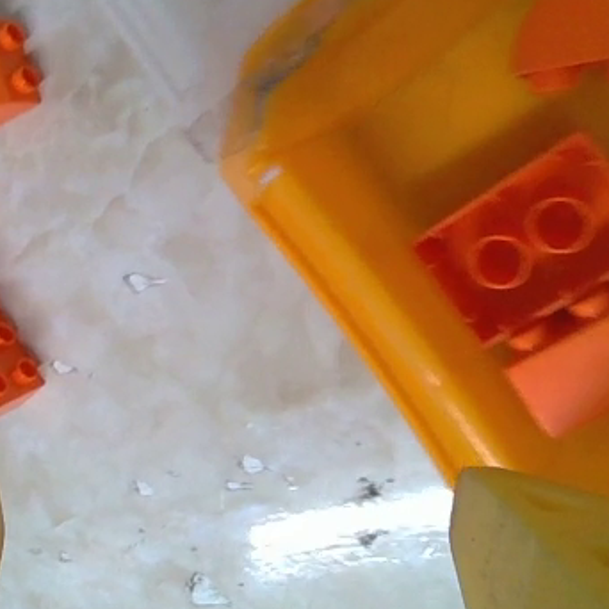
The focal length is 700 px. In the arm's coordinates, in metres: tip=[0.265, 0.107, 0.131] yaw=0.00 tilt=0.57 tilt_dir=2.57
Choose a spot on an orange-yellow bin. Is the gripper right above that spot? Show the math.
Orange-yellow bin: pixel (364, 248)
Spot straight below the gripper: (387, 341)
Gap right in the picture ≈ -0.006 m
Gap up in the picture ≈ 0.021 m
Picture right, in the arm's axes = (cos(yaw), sin(yaw)) = (cos(0.00), sin(0.00)) = (1.000, 0.000)
Picture up, in the arm's axes = (-sin(yaw), cos(yaw)) = (0.000, 1.000)
Move = gap right × picture right + gap up × picture up = -0.006 × (1.000, 0.000) + 0.021 × (0.000, 1.000) = (-0.006, 0.021) m
Target = tip + move = (0.265, 0.107) + (-0.006, 0.021) = (0.259, 0.128) m
Length of the move = √((-0.006)² + 0.021²) = 0.022 m
Lined up (within 0.02 m)? 0.022 ≥ 0.02, so no
